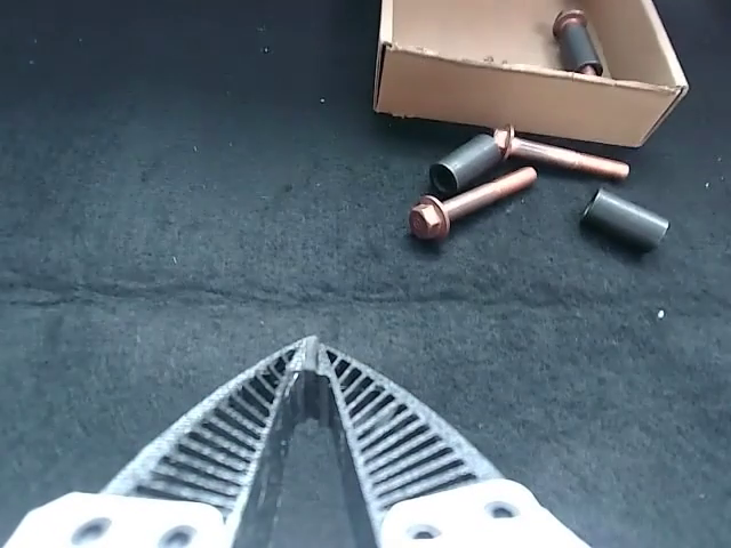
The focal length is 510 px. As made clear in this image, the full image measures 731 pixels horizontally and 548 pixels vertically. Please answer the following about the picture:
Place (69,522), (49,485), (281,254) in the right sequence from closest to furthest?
(69,522) < (49,485) < (281,254)

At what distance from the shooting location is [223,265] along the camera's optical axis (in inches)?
8.24

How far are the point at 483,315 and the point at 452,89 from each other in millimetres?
118

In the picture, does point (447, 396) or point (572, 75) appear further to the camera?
point (572, 75)

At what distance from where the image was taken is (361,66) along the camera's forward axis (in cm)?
28.9

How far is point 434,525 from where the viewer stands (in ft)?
0.25

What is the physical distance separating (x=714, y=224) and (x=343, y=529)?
227 millimetres

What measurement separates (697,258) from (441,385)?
145 mm

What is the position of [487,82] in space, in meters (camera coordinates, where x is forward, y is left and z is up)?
(0.253, -0.059, 0.092)

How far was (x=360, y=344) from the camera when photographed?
19.7 cm

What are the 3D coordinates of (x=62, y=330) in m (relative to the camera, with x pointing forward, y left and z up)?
(0.187, 0.110, -0.021)

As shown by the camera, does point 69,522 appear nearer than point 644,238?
Yes

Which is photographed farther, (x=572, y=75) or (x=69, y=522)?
(x=572, y=75)

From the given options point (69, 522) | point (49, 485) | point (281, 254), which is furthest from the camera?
point (281, 254)

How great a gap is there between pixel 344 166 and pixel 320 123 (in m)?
0.03

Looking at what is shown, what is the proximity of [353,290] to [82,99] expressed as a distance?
0.17 m

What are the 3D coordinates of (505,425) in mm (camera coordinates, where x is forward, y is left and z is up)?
(187, -50, -55)

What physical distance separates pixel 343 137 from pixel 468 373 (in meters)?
0.13

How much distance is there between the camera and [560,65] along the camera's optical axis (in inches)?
11.89

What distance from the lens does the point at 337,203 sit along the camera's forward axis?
23.4 centimetres

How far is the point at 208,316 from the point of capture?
0.645ft

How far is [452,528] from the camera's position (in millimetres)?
75

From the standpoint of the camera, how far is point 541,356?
0.669 ft
